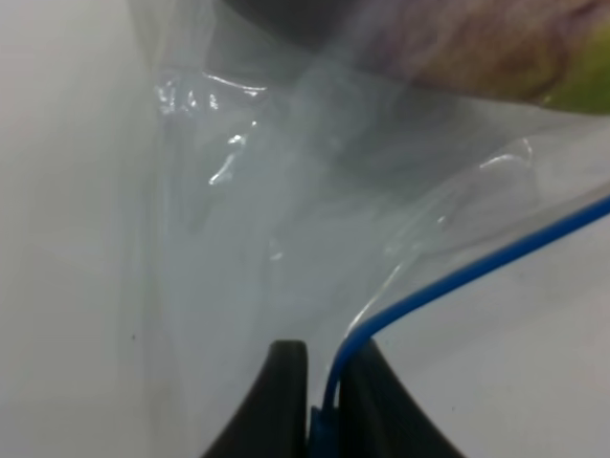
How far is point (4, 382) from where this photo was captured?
0.751 feet

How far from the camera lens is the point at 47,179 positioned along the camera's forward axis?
0.787 feet

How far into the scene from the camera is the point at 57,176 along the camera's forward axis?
238mm

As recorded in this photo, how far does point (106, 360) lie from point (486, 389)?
12.4 cm

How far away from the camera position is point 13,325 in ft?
0.763

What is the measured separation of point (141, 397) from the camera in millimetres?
207

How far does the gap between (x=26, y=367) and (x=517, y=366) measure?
0.166m

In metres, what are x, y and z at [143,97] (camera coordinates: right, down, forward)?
(-0.059, -0.048, 0.232)

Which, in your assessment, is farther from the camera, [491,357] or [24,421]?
[24,421]

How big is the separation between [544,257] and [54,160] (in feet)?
0.575

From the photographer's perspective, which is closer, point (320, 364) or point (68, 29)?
point (320, 364)

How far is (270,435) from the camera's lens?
0.088 m

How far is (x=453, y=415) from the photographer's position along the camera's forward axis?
0.562ft

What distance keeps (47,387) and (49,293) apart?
0.106ft

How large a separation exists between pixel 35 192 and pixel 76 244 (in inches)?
1.18

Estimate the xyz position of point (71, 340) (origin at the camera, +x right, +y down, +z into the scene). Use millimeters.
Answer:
(-81, 39, 222)

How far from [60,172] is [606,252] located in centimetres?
18.6

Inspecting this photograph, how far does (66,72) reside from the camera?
0.246 metres

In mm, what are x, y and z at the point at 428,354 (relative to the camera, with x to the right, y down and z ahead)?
(34, 35, 177)

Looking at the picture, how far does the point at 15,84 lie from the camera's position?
0.255m
